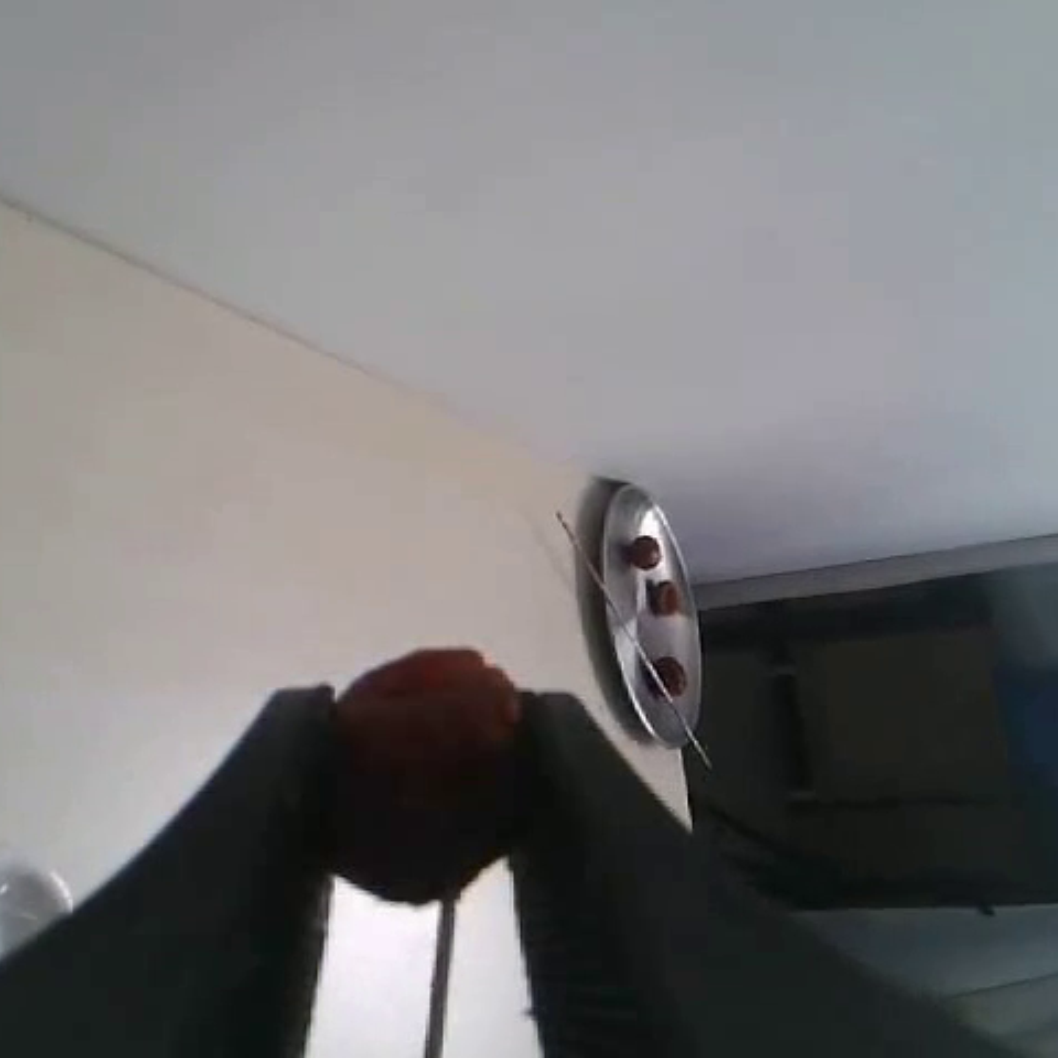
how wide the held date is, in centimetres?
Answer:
1.7
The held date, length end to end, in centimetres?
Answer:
2.5
